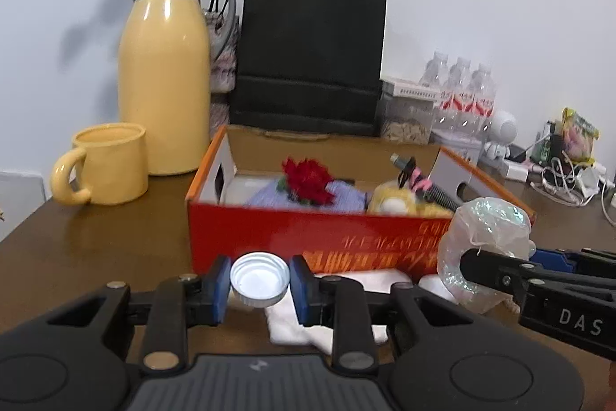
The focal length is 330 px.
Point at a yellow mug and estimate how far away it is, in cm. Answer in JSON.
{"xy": [107, 163], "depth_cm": 35.0}
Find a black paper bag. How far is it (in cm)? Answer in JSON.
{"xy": [310, 54], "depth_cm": 54.8}
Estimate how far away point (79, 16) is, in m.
0.625
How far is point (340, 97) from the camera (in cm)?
56.7
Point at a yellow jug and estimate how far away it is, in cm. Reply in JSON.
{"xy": [166, 90], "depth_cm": 41.7}
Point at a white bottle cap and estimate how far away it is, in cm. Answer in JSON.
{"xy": [259, 276], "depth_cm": 13.8}
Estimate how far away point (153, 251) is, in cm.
29.9
